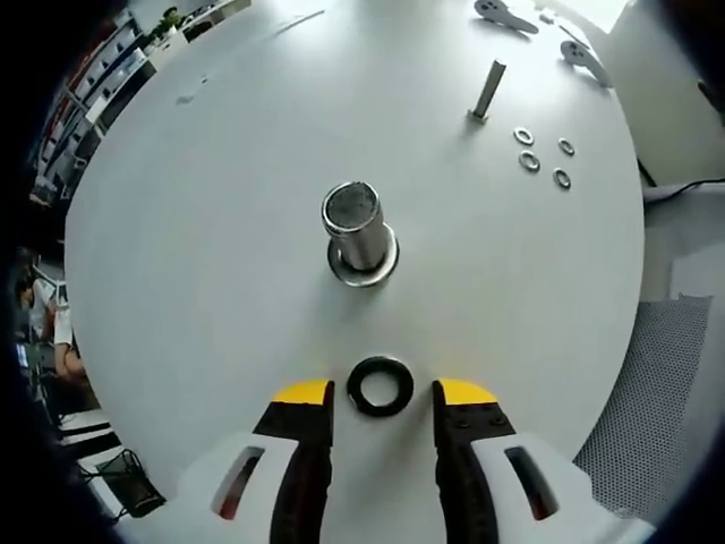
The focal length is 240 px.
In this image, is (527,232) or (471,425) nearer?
(471,425)

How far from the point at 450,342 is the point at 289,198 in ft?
0.42

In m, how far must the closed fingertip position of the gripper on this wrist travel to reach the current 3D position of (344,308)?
0.04

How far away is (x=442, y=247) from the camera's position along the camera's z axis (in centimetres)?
13.0

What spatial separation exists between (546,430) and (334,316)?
16.1 centimetres

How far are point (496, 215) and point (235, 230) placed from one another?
0.17 m

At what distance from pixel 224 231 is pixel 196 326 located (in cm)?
6.7

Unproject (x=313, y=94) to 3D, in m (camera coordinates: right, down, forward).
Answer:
(-0.057, -0.154, 0.155)

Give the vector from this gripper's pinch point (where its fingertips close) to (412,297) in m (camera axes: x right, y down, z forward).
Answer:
(0.019, -0.040, 0.002)

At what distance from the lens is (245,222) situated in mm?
135

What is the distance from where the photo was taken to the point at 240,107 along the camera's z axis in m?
0.16

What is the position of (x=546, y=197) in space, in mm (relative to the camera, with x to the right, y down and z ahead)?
(119, -57, 136)

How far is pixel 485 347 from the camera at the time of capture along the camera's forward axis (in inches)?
4.75

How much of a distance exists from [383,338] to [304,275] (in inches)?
2.15

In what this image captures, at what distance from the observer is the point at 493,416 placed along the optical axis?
0.216ft

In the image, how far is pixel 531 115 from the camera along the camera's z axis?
0.498ft

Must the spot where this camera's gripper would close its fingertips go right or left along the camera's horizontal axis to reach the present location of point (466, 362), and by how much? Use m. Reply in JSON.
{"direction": "right", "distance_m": 0.049}

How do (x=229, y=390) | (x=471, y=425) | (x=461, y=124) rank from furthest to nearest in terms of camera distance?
(x=461, y=124), (x=229, y=390), (x=471, y=425)

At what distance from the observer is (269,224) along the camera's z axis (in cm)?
13.4

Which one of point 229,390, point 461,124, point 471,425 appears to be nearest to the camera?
point 471,425

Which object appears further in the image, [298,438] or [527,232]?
[527,232]

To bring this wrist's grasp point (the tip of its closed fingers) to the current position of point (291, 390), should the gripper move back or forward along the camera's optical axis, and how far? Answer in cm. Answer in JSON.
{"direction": "back", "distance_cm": 3.3}

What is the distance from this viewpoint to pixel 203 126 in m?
0.16

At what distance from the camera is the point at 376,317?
0.408 feet

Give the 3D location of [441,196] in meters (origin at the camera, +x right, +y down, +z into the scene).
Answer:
(0.036, -0.048, 0.136)

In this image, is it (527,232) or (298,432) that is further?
(527,232)

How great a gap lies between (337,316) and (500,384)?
0.10m
